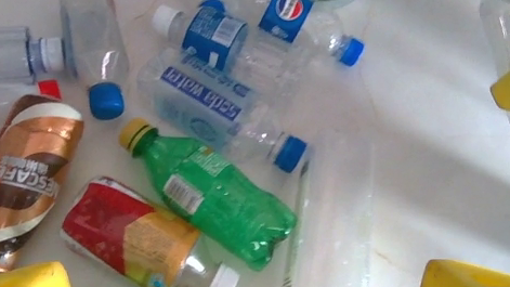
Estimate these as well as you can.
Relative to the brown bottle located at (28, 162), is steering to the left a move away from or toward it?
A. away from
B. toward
B
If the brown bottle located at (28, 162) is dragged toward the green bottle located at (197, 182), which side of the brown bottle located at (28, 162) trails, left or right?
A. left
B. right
A
